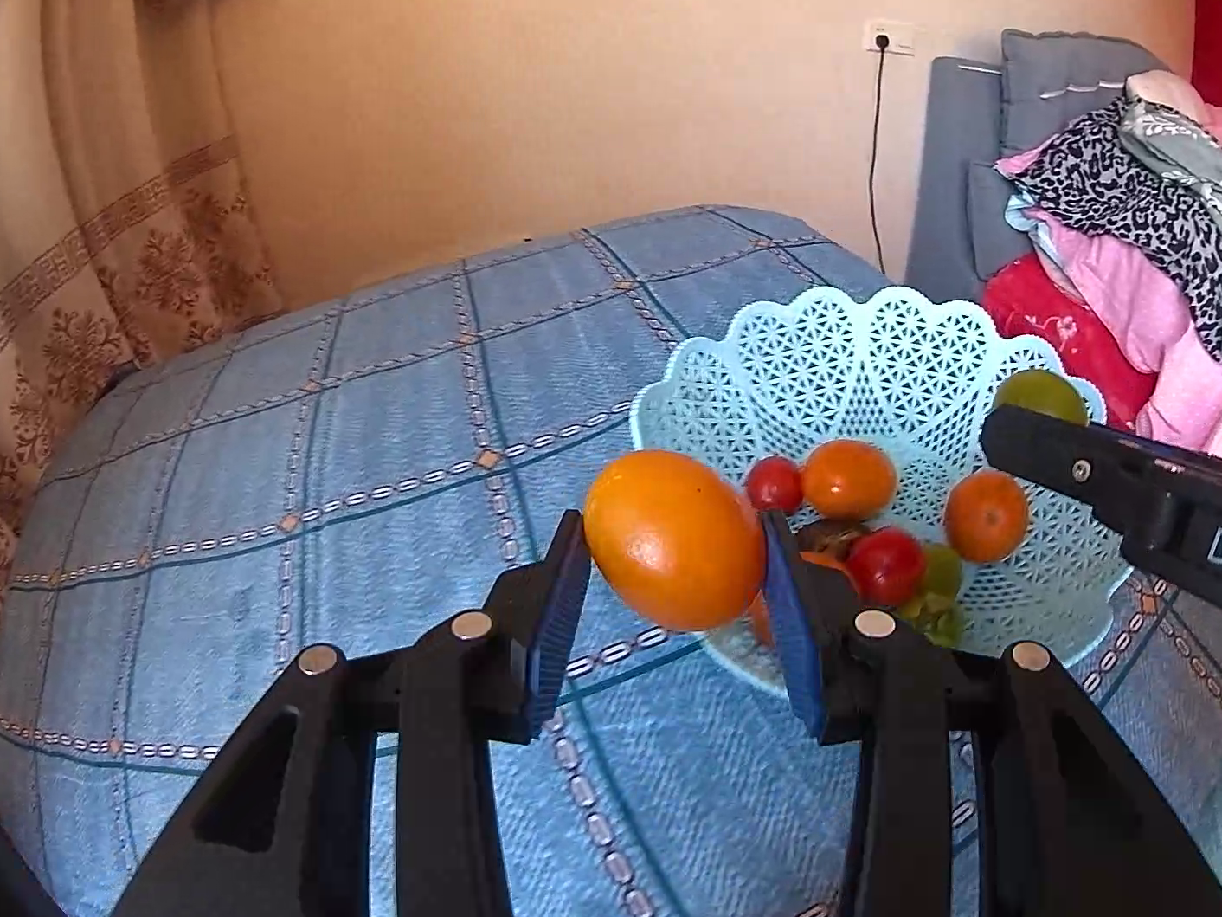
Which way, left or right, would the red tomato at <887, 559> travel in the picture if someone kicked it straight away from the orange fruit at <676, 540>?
Right.
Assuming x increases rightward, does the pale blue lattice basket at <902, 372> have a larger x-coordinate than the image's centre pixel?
Yes.
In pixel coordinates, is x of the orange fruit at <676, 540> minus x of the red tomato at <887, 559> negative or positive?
Negative.
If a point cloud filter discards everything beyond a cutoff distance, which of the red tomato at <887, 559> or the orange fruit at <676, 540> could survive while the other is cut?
The orange fruit.
